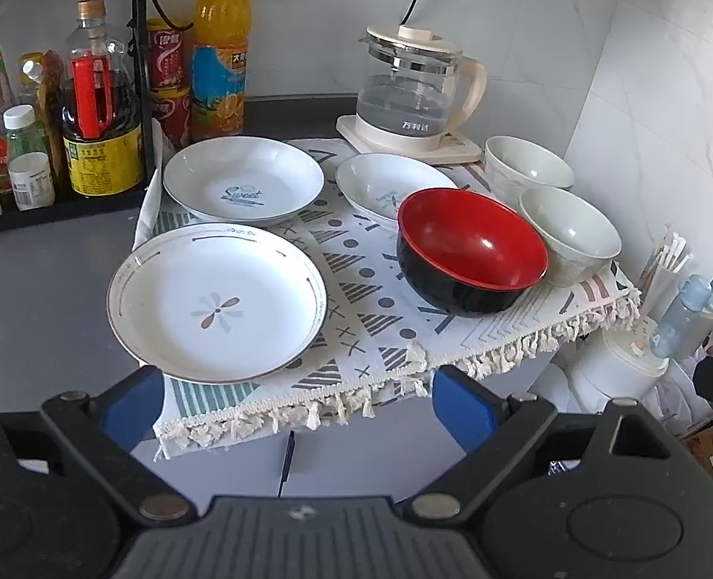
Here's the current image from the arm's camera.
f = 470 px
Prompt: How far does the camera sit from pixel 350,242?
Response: ~546 mm

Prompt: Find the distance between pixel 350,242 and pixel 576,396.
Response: ~776 mm

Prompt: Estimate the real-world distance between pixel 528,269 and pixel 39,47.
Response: ~700 mm

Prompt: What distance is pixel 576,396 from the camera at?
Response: ~1008 mm

